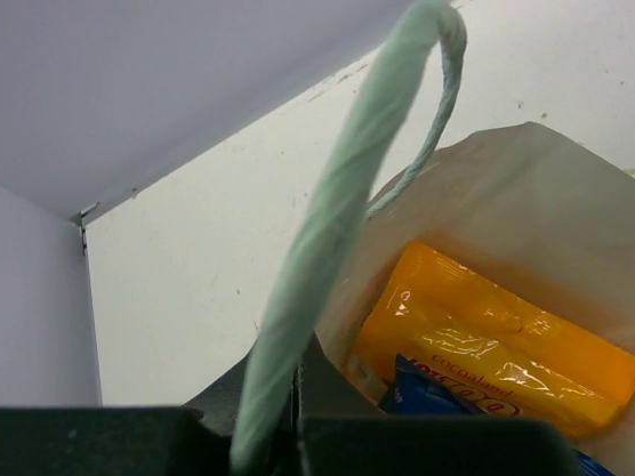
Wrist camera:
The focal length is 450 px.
Question: Suppose a camera move to centre the blue candy pack at 415,394 is too large. Which side of centre will the blue candy pack at 415,394 end up on, right or left?
Answer: Left

Question: Would the yellow candy pack at 514,358 have to move rightward in the picture to reach its centre?
Answer: No

Question: To slide the blue candy pack at 415,394 until it touches the yellow candy pack at 514,358, which way, left or right, must the blue candy pack at 415,394 be pushed as seen in the image?
Answer: Right

